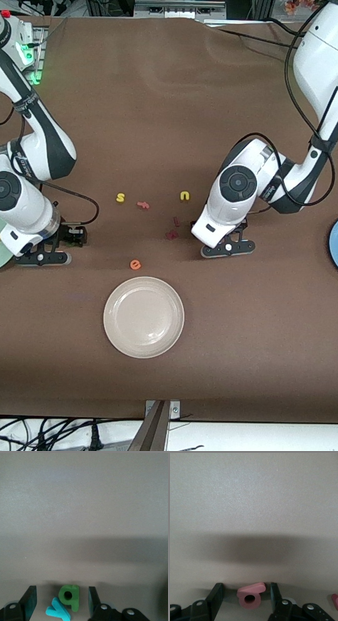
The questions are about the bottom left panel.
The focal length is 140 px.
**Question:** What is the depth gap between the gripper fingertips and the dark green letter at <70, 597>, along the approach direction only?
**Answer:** It's 0.014 m.

